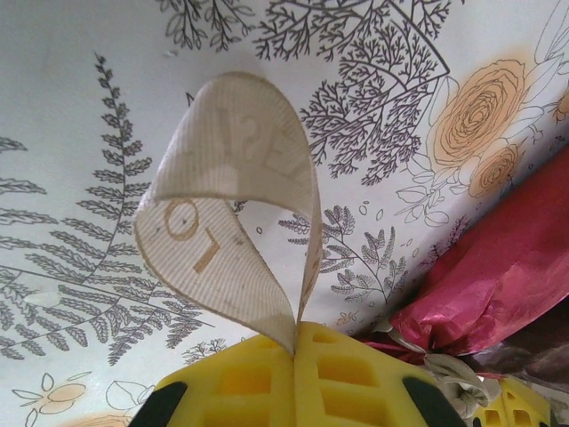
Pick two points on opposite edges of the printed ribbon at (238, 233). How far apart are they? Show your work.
Actual span ≈ 4.9 cm
Endpoints: (202, 306), (297, 116)
Span in the image = √((297 − 202)² + (306 − 116)²) = 212 px
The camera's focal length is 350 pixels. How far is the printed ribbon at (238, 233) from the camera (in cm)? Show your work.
Distance from the camera = focal length × actual span / span in the image = 350 × 4.9 / 212 = 8.1 cm
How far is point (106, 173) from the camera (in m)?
0.071
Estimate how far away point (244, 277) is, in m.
0.086
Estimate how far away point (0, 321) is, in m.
0.083
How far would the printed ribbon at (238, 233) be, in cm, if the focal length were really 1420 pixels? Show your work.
Distance from the camera = focal length × actual span / span in the image = 1420 × 4.9 / 212 = 32.8 cm
